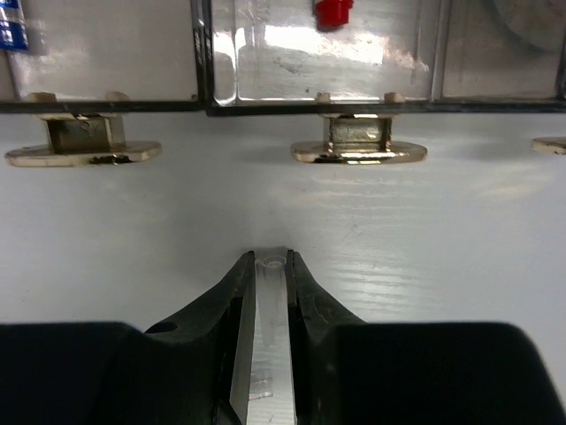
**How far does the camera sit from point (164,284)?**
15.4 centimeters or so.

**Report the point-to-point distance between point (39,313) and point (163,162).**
Just about 9.1 centimeters.

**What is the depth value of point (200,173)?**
Its depth is about 14.1 centimeters.

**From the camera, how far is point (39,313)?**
The camera is 15.5 centimeters from point (39,313).

